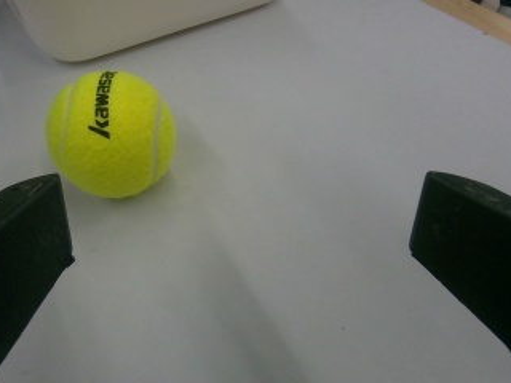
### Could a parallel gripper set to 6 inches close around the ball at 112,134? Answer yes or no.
Yes.

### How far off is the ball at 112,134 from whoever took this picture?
158 millimetres.

